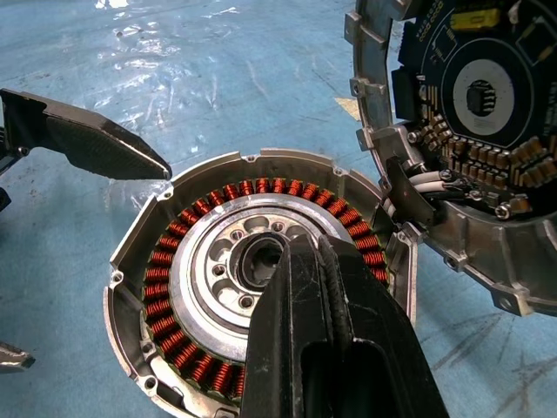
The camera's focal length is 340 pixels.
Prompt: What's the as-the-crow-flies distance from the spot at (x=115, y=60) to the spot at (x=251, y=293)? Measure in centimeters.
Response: About 22.5 cm.

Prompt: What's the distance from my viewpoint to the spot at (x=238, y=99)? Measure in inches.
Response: About 8.5 in.

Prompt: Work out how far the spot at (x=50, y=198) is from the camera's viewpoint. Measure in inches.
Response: About 6.7 in.

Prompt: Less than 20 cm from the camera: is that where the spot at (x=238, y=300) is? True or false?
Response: True.

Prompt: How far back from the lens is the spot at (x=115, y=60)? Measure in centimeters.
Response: About 25.0 cm.

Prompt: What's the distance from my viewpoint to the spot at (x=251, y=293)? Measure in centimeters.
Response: About 10.9 cm.

